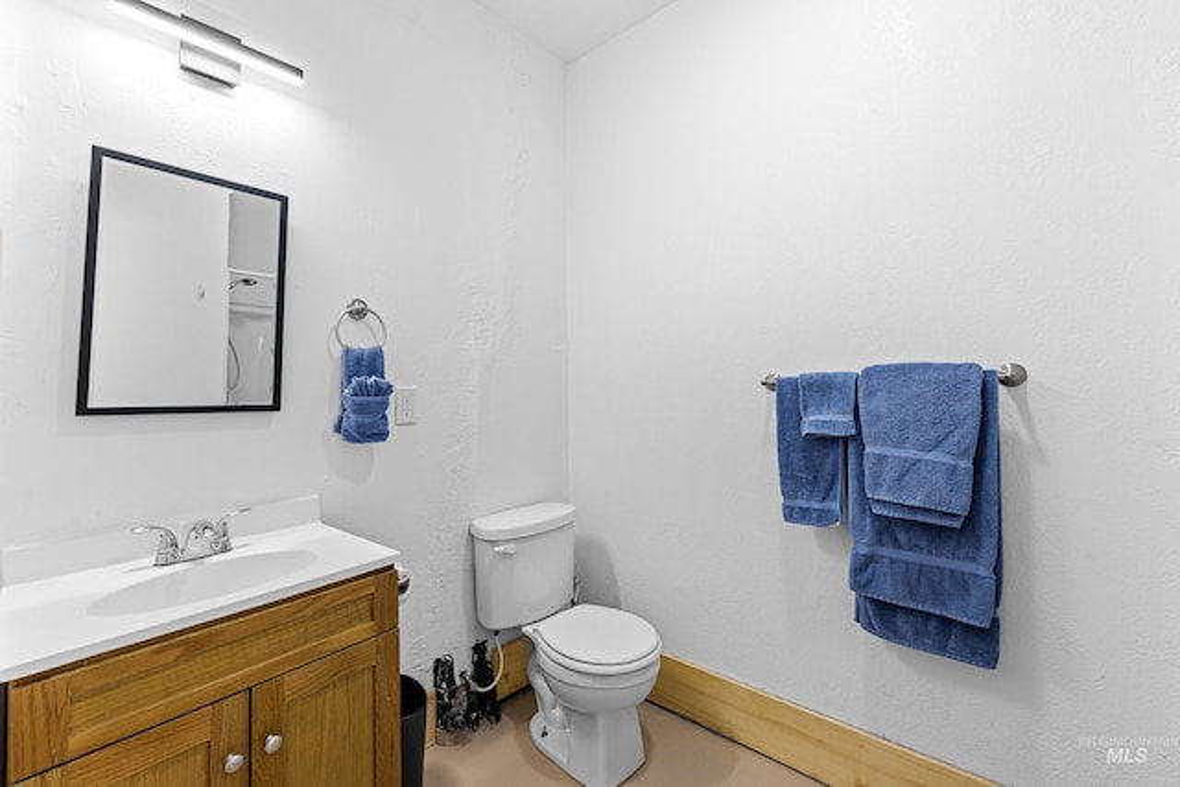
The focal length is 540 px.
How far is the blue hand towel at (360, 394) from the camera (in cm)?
163.8
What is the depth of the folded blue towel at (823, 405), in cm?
159.9
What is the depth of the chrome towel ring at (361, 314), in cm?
168.5
